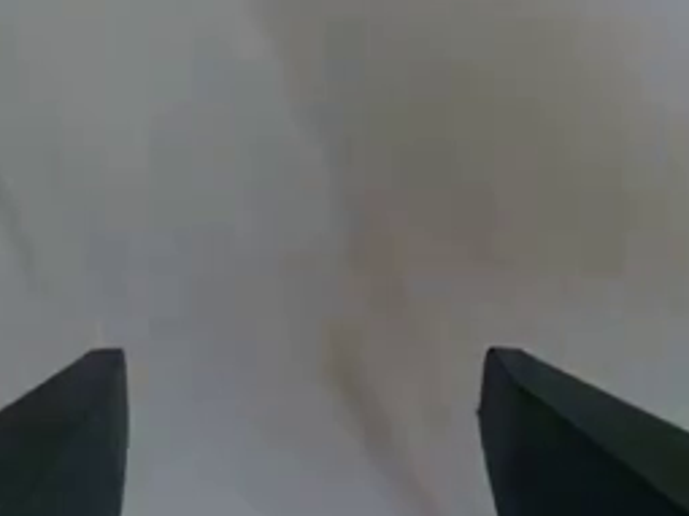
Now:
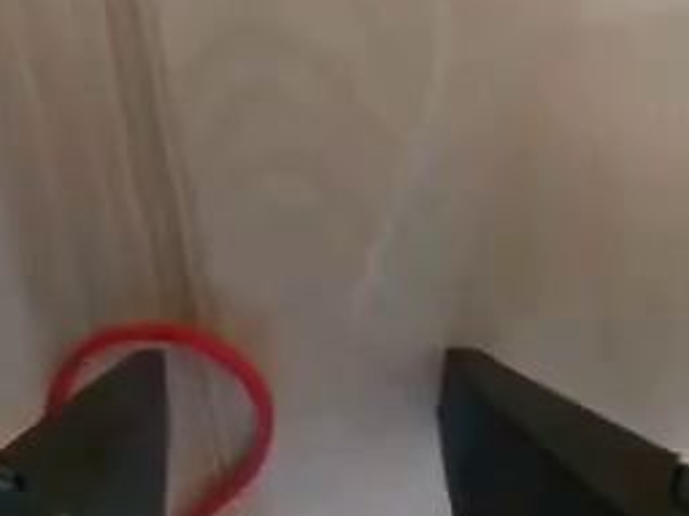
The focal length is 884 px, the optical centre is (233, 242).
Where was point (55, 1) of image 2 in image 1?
out of view
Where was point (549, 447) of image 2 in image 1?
on the gripper
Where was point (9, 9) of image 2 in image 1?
out of view
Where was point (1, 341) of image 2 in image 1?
out of view
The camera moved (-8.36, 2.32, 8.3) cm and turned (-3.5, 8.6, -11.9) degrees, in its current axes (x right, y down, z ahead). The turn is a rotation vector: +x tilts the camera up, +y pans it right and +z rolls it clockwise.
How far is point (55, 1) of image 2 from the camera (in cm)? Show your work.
Match in image 1: out of view, so can't triangulate
Depth by eye ~ 11.1 cm
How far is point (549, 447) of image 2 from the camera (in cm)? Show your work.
Match in image 1: it moves with the camera, so can't triangulate
Depth by eye ~ 7.5 cm
